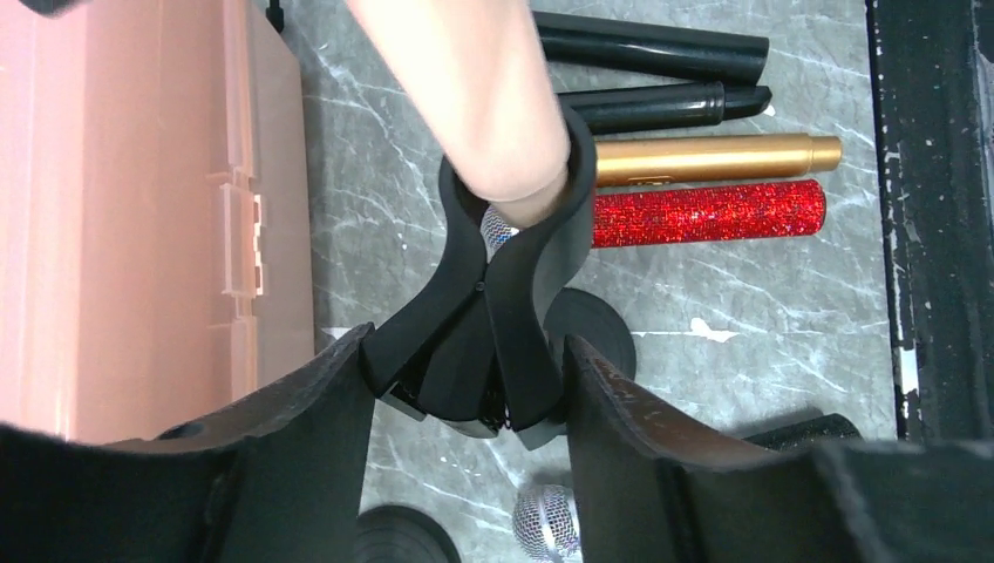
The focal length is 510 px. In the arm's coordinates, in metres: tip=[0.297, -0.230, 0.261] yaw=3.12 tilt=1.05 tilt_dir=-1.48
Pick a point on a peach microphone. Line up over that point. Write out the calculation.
Peach microphone: pixel (509, 106)
Where the gripper would land: (474, 344)
Gap right in the picture ≈ 0.019 m
Gap up in the picture ≈ 0.048 m
Picture right, in the arm's axes = (cos(yaw), sin(yaw)) = (cos(3.12), sin(3.12)) = (-1.000, 0.022)
Picture up, in the arm's axes = (-sin(yaw), cos(yaw)) = (-0.022, -1.000)
Move = gap right · picture right + gap up · picture up = 0.019 · (-1.000, 0.022) + 0.048 · (-0.022, -1.000) = (-0.020, -0.048) m
Goal = tip + move = (0.297, -0.230) + (-0.020, -0.048) = (0.277, -0.278) m
Length of the move = √((-0.020)² + (-0.048)²) = 0.052 m
Lined up before the move (within 0.02 m)? 0.052 ≥ 0.02, so no
